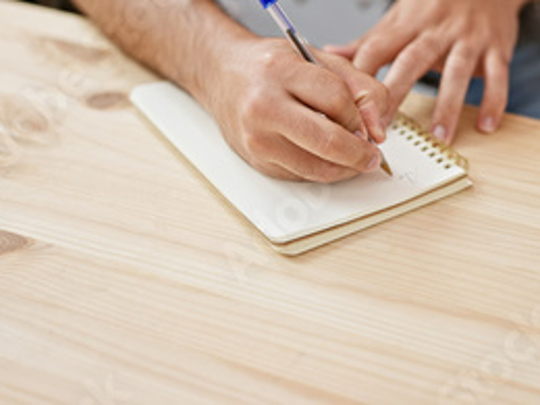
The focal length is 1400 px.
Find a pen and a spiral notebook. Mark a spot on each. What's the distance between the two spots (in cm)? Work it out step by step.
Pen: pixel (285, 25), depth ≈ 75.9 cm
Spiral notebook: pixel (306, 202), depth ≈ 72.0 cm
Offset across the image ≈ 9.4 cm
Depth offset = 75.9 - 72.0 = 3.9 cm
Distance = sqrt(offset across the image^2 + depth offset^2) = sqrt(9.4^2 + 3.9^2) = 10.2 cm
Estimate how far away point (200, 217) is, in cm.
71.2
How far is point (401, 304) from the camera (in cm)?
66.6
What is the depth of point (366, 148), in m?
0.725
